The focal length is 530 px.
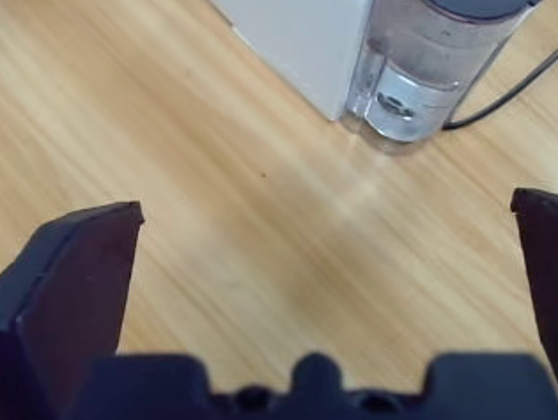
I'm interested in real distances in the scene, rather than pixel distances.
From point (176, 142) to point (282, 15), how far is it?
0.127 meters

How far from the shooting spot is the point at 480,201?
418 millimetres

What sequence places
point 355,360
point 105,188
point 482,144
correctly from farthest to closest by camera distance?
point 482,144 > point 105,188 > point 355,360

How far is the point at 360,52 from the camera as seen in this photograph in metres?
0.349

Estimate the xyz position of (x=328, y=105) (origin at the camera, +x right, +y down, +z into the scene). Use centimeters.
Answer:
(4.0, -8.3, 41.9)

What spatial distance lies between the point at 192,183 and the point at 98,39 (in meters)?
0.153

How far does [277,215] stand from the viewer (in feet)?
1.335

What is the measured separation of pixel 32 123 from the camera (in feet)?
1.398

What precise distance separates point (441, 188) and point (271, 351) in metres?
0.188

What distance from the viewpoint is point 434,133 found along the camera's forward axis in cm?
41.6

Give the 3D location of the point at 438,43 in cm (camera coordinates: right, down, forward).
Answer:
(8.9, -9.3, 29.2)

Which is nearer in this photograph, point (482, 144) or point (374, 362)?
point (374, 362)

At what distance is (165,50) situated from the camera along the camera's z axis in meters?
0.455

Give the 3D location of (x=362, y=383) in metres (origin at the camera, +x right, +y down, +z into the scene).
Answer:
(0.059, 0.123, 0.364)

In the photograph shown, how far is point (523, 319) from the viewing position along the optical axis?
38.4 cm

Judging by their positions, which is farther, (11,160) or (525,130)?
(525,130)

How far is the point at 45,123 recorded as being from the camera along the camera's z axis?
1.399 feet

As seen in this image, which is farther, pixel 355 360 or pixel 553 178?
pixel 553 178

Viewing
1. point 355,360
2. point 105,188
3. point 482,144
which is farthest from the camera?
point 482,144

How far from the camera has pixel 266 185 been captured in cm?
41.6

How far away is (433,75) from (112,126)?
0.250 m

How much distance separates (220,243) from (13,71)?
0.221m

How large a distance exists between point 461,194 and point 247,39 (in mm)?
222
